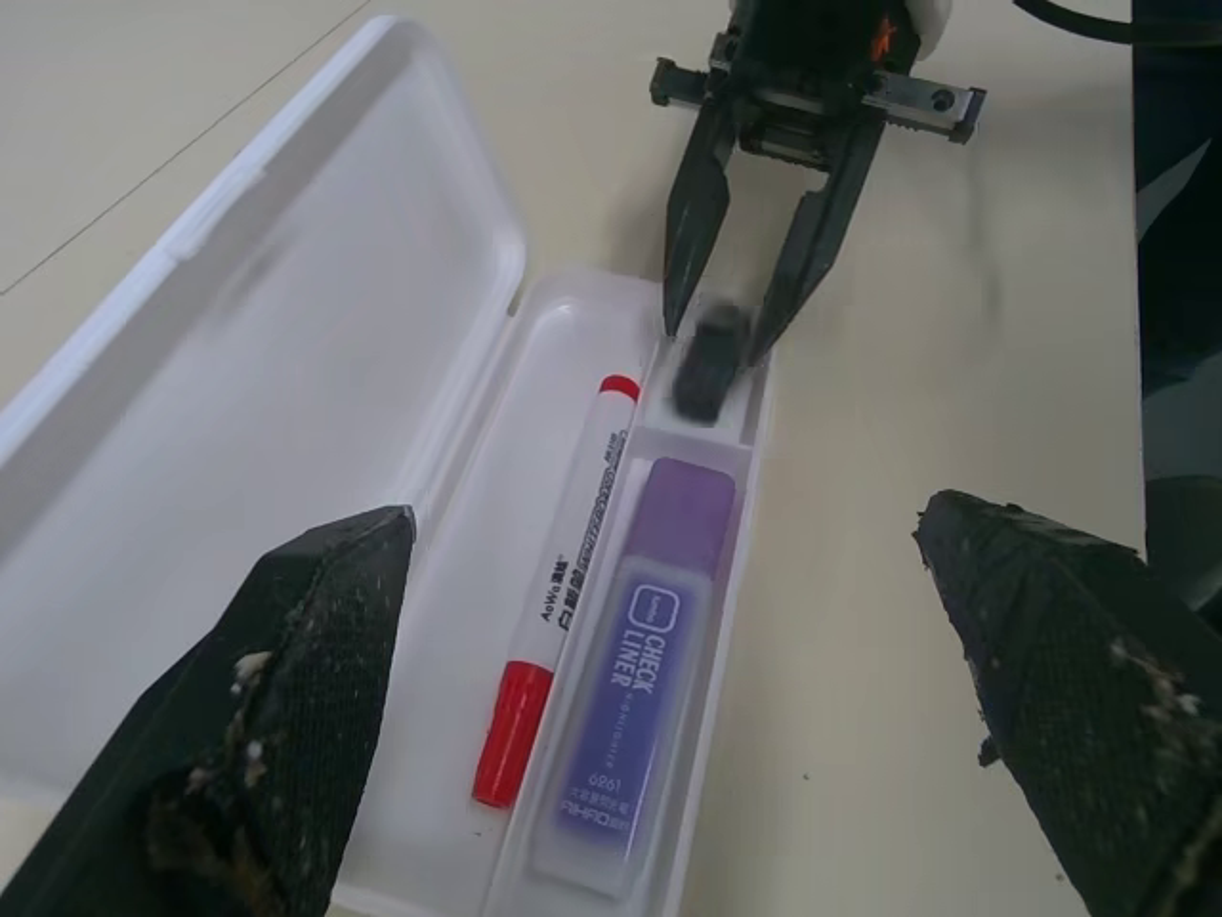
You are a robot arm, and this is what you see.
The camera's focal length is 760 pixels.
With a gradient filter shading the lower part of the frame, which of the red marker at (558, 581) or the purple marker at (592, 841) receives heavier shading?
the purple marker
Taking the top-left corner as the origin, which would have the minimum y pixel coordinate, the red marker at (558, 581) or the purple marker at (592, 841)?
the red marker
